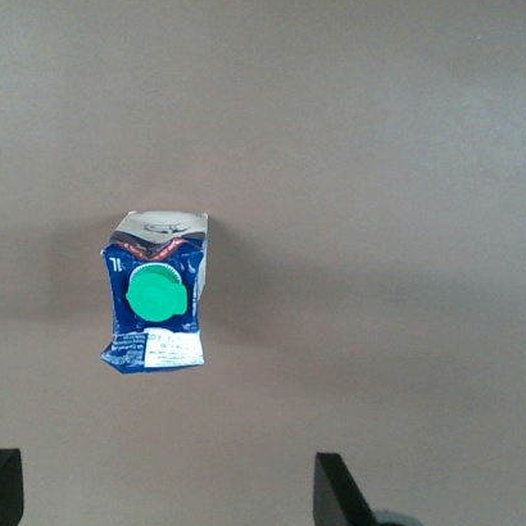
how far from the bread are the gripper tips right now I can't tell, because I don't see any bread.
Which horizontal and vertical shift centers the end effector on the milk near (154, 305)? The offset is 2.0 centimetres to the left and 2.9 centimetres up.
